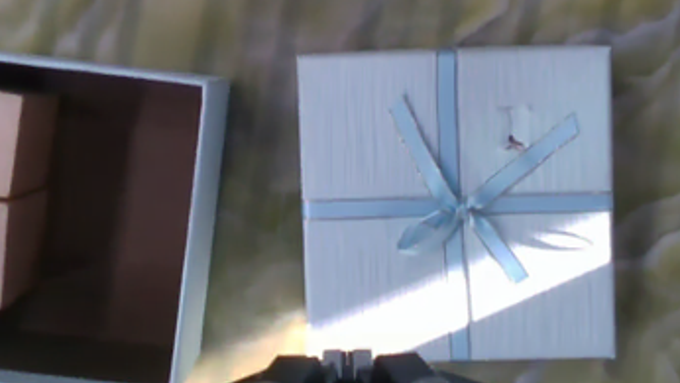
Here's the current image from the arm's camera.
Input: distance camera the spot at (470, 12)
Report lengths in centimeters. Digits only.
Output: 42.4
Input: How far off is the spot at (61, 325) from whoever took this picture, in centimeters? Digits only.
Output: 45.3
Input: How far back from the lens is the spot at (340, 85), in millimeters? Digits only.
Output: 398
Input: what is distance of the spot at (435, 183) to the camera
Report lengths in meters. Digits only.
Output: 0.401
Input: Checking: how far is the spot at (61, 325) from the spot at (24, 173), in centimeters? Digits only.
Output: 8.7
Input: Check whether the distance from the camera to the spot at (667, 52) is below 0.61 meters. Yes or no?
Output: yes
